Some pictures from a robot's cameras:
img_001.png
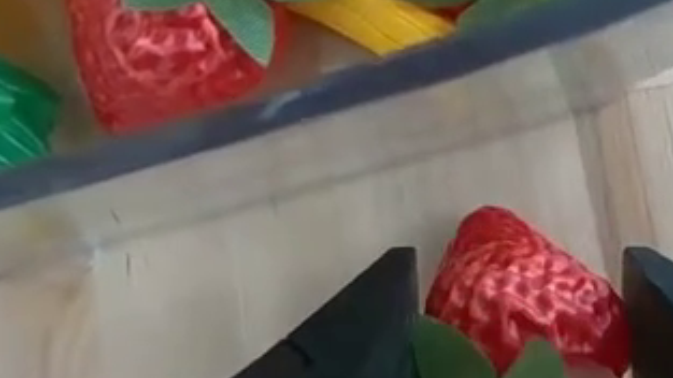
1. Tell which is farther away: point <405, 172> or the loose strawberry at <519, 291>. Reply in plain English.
Ranking point <405, 172> and the loose strawberry at <519, 291> by depth, the farther comes out as point <405, 172>.
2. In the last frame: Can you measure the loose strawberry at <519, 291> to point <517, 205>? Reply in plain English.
The loose strawberry at <519, 291> and point <517, 205> are 33 mm apart.
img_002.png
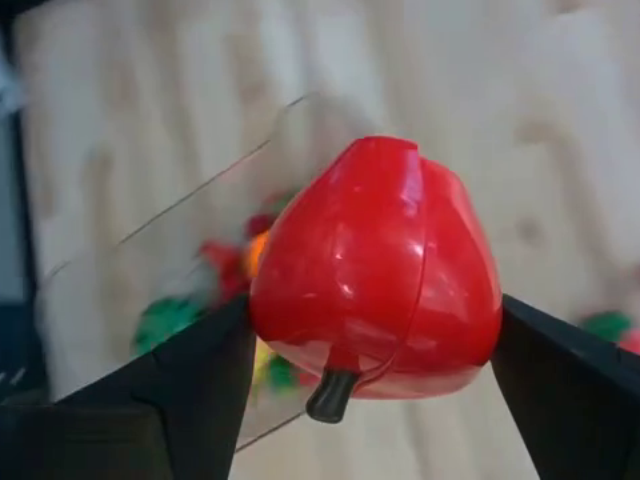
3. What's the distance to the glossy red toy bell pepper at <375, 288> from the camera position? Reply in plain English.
The distance between the lens and the glossy red toy bell pepper at <375, 288> is 80 mm.
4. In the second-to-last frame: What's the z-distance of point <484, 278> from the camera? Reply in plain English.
The depth of point <484, 278> is 91 mm.
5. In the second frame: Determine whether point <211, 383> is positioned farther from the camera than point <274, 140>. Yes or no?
No
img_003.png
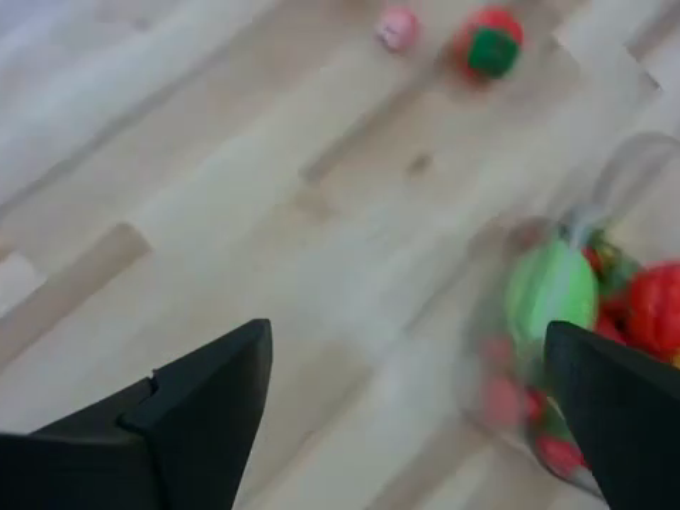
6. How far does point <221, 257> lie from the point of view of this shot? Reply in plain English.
The image puts point <221, 257> at a depth of 280 mm.
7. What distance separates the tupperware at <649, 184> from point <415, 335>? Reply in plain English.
Between the tupperware at <649, 184> and point <415, 335>, the distance is 215 mm.
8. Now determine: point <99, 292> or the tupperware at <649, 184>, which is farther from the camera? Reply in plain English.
Between point <99, 292> and the tupperware at <649, 184>, the greater distance from the camera belongs to the tupperware at <649, 184>.
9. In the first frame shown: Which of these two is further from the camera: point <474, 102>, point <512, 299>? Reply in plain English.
Seen from the camera, of point <474, 102> and point <512, 299> the further one is point <474, 102>.
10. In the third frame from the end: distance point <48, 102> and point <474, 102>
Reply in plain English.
Straight-line distance, point <48, 102> to point <474, 102>: 68 mm.
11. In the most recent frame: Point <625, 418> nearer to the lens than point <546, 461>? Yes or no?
Yes
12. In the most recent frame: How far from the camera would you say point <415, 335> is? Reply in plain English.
The distance from the camera to point <415, 335> comes out to 286 mm.
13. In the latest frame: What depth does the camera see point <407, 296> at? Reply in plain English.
Point <407, 296> appears at a camera distance of 290 mm.
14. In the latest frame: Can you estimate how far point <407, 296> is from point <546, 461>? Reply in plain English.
The distance from point <546, 461> to point <407, 296> is 134 mm.
